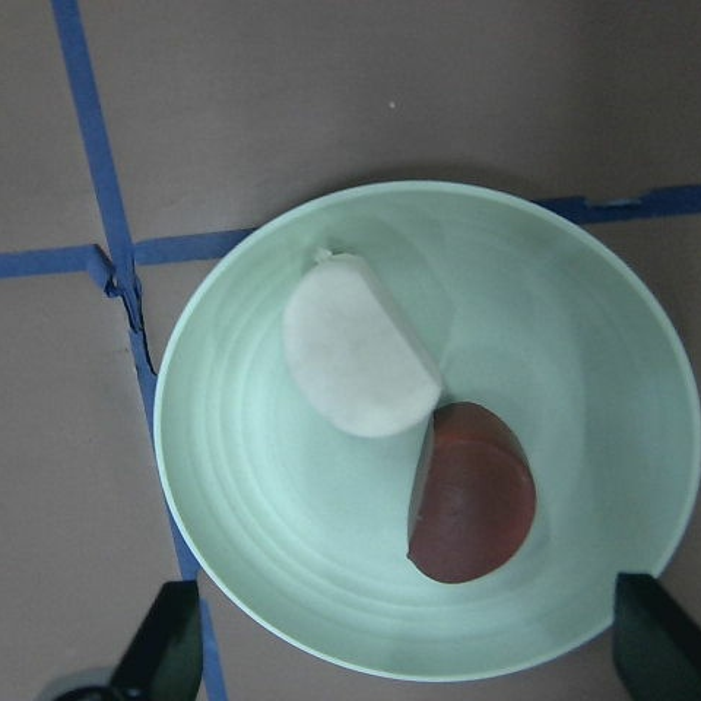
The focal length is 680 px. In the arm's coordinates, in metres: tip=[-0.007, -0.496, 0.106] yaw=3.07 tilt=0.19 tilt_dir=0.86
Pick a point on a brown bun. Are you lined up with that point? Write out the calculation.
Brown bun: pixel (472, 491)
Going straight down, the gripper lands at: (414, 425)
Error right in the image ≈ 0.020 m
Error up in the image ≈ -0.010 m
Image right, in the arm's axes = (cos(yaw), sin(yaw)) = (cos(3.07), sin(3.07)) = (-0.997, 0.072)
Image up, in the arm's axes = (-sin(yaw), cos(yaw)) = (-0.072, -0.997)
Move = error right × image right + error up × image up = 0.020 × (-0.997, 0.072) + (-0.010) × (-0.072, -0.997) = (-0.019, 0.011) m
New position = tip + move = (-0.007, -0.496) + (-0.019, 0.011) = (-0.026, -0.485) m
Distance to move = √((-0.019)² + 0.011²) = 0.022 m
Lined up (within 0.02 m)? 0.022 ≥ 0.02, so no
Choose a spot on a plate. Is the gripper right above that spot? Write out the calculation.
Plate: pixel (580, 365)
Going straight down, the gripper lands at: (414, 425)
Error right in the image ≈ 0.060 m
Error up in the image ≈ 0.026 m
Image right, in the arm's axes = (cos(yaw), sin(yaw)) = (cos(3.07), sin(3.07)) = (-0.997, 0.072)
Image up, in the arm's axes = (-sin(yaw), cos(yaw)) = (-0.072, -0.997)
Move = error right × image right + error up × image up = 0.060 × (-0.997, 0.072) + 0.026 × (-0.072, -0.997) = (-0.062, -0.022) m
New position = tip + move = (-0.007, -0.496) + (-0.062, -0.022) = (-0.069, -0.518) m
Distance to move = √((-0.062)² + (-0.022)²) = 0.066 m
Lined up (within 0.02 m)? 0.066 ≥ 0.02, so no
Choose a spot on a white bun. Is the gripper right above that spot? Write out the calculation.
White bun: pixel (357, 362)
Going straight down, the gripper lands at: (414, 425)
Error right in the image ≈ -0.019 m
Error up in the image ≈ 0.034 m
Image right, in the arm's axes = (cos(yaw), sin(yaw)) = (cos(3.07), sin(3.07)) = (-0.997, 0.072)
Image up, in the arm's axes = (-sin(yaw), cos(yaw)) = (-0.072, -0.997)
Move = error right × image right + error up × image up = -0.019 × (-0.997, 0.072) + 0.034 × (-0.072, -0.997) = (0.016, -0.035) m
New position = tip + move = (-0.007, -0.496) + (0.016, -0.035) = (0.009, -0.531) m
Distance to move = √(0.016² + (-0.035)²) = 0.038 m
Lined up (within 0.02 m)? 0.038 ≥ 0.02, so no
